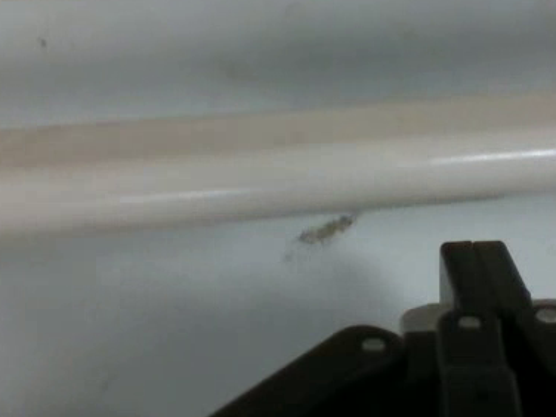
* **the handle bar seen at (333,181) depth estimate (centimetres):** 14.1
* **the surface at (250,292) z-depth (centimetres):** 26.1
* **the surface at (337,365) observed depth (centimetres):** 13.6
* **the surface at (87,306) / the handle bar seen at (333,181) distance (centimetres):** 14.0
